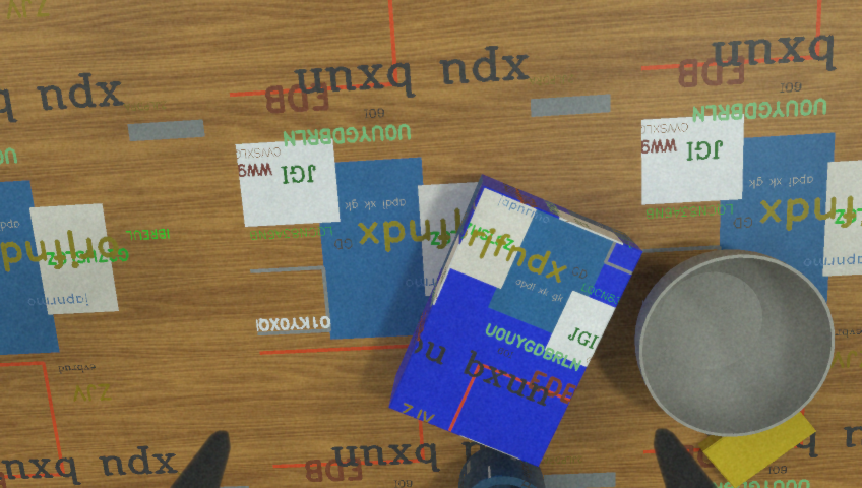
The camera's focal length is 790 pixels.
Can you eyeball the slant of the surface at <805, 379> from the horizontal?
roughly 84 deg
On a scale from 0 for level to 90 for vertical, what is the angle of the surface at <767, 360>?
roughly 50 deg
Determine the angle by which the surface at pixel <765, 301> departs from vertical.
roughly 48 deg
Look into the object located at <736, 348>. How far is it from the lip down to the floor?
roughly 4 cm
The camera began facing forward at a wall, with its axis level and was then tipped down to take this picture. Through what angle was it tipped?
roughly 77 deg
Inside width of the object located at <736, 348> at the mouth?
roughly 9 cm
